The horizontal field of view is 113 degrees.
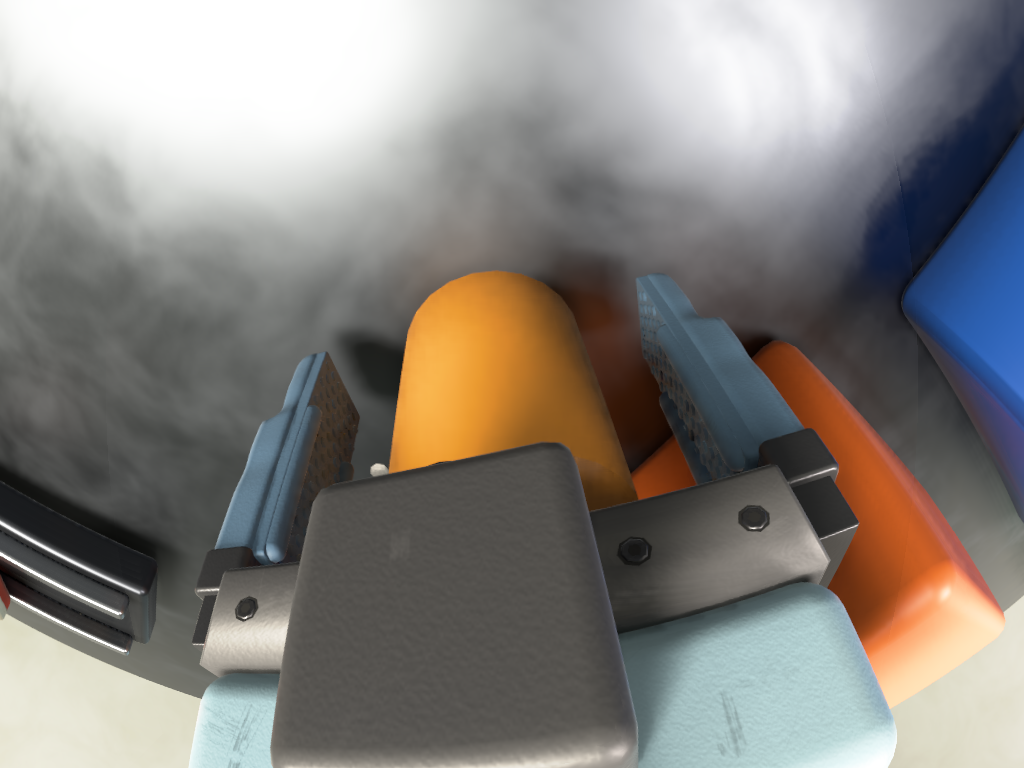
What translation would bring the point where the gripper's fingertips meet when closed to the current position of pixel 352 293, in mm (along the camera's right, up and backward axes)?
(-44, 19, -2)

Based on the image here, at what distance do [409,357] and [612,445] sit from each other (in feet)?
0.213

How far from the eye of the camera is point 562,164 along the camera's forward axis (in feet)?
0.462

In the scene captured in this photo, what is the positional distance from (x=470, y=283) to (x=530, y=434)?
69 mm

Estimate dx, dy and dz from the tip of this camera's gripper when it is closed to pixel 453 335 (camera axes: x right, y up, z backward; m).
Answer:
(-0.008, 0.002, 0.024)

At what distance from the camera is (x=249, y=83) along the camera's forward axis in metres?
0.115

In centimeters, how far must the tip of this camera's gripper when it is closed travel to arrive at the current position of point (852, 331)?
15.5

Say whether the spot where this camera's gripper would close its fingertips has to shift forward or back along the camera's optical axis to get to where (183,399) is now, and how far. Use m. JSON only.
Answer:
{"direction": "forward", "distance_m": 0.020}

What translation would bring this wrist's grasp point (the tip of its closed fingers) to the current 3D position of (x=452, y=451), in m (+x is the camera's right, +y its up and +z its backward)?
(-0.004, -0.023, 0.058)

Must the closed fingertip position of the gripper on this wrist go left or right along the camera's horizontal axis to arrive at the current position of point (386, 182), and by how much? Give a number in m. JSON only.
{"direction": "left", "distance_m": 0.029}

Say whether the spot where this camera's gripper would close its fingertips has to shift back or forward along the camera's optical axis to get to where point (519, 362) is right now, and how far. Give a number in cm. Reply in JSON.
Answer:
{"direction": "back", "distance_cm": 3.8}

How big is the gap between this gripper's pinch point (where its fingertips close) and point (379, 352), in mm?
42

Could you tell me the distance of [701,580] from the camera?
0.061 meters

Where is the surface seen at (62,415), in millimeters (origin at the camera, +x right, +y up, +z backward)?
(-208, -15, -176)

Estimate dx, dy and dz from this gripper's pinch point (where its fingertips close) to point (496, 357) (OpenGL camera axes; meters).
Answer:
(0.004, -0.004, 0.036)

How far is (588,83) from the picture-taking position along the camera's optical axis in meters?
0.126

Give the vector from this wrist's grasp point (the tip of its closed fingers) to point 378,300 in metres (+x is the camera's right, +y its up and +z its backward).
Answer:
(-0.036, 0.017, -0.004)

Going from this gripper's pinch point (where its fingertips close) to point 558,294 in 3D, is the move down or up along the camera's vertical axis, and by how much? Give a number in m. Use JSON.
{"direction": "up", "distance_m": 0.019}

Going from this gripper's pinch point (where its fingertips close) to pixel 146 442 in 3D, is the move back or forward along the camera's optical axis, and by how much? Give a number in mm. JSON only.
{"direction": "forward", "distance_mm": 32}

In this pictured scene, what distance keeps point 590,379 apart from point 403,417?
0.048m
